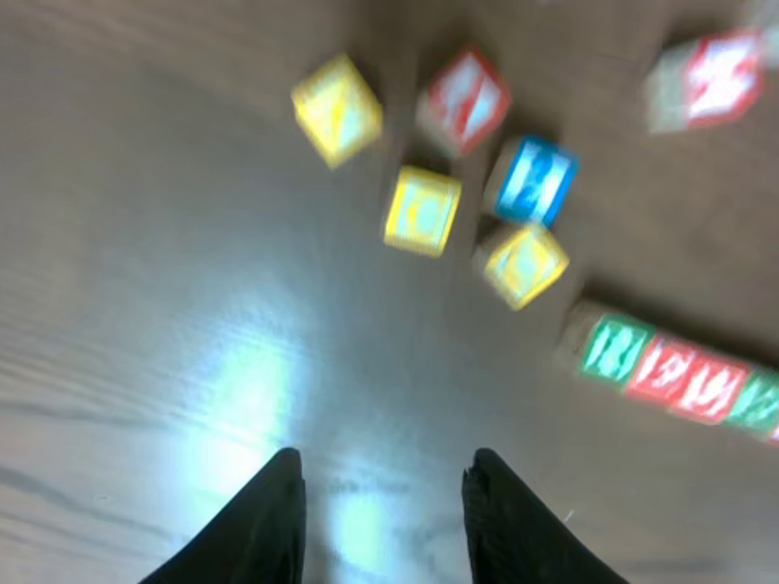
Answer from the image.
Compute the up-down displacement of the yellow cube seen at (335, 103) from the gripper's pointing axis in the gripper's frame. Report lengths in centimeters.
4.5cm up
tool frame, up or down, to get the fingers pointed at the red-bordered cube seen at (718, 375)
down
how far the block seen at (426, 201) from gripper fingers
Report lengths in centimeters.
16.8cm
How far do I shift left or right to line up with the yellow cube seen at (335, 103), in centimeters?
1.9cm left
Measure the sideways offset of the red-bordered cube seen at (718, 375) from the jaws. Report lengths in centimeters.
17.8cm right
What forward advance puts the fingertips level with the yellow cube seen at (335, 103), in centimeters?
17.3cm
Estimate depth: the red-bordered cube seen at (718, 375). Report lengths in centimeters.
27.4cm
